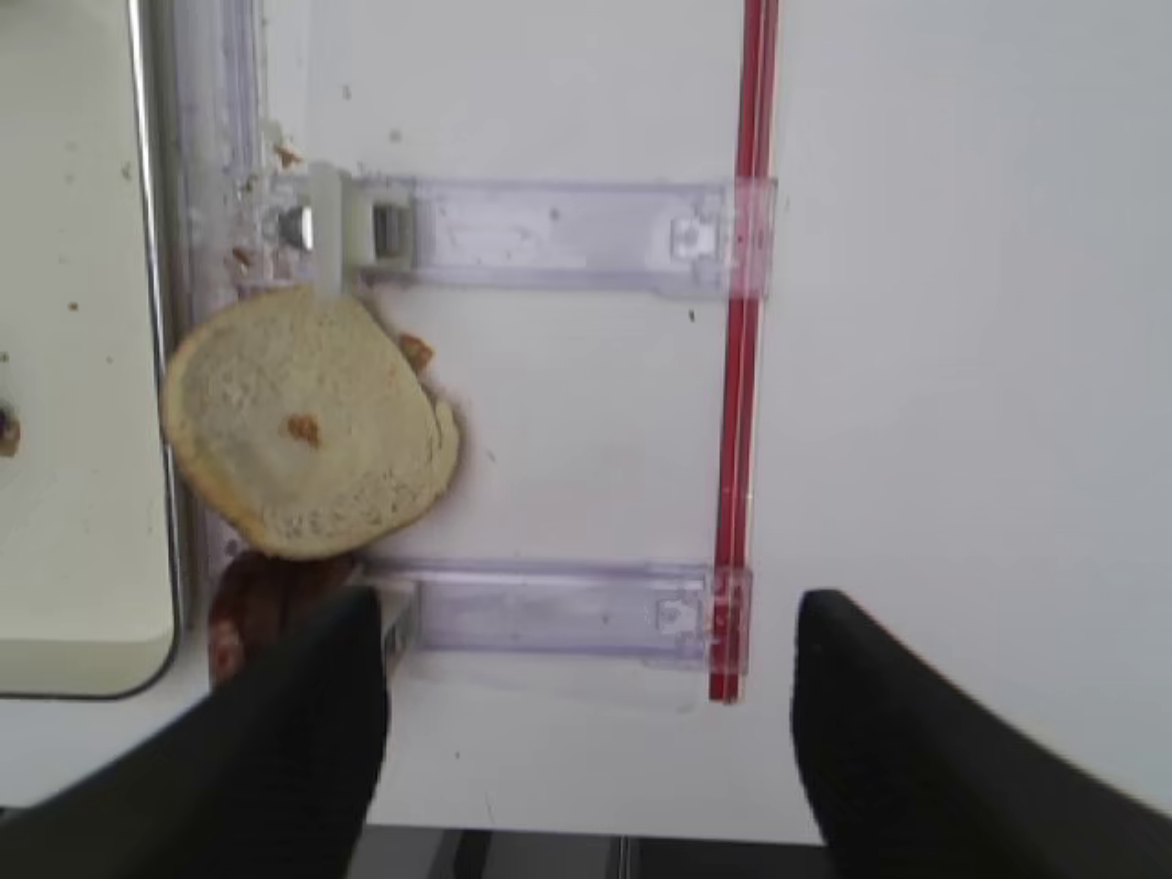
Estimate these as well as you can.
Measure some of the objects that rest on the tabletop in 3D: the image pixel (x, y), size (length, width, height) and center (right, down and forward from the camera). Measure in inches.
clear plastic rail: [326, 226]; [6.6, 1.4, 1.9]; [-1.0, -2.4, 10.6] in

